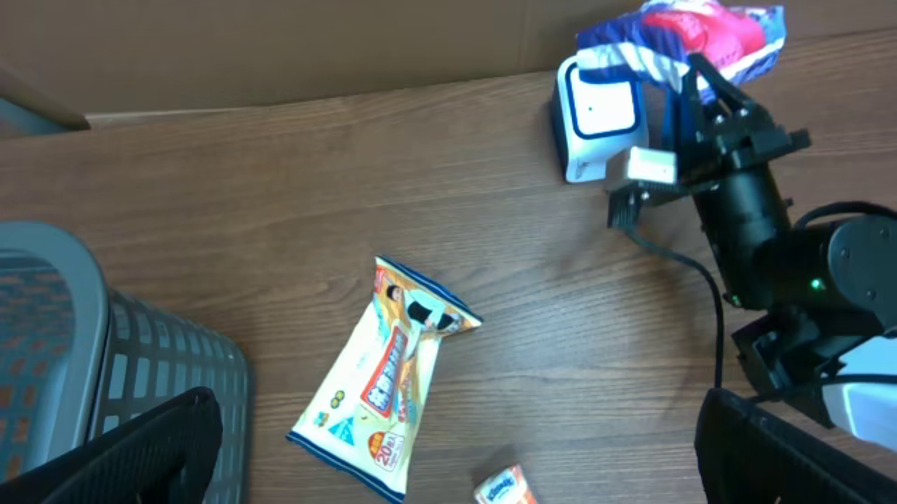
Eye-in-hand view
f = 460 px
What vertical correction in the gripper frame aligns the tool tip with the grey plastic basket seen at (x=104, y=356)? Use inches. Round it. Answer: 4 down
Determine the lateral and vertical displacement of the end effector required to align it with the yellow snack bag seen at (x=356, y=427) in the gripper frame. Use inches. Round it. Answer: 4 left, 11 down
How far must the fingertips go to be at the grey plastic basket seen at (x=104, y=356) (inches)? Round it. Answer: 10
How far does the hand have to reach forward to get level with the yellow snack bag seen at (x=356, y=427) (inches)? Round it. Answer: 10
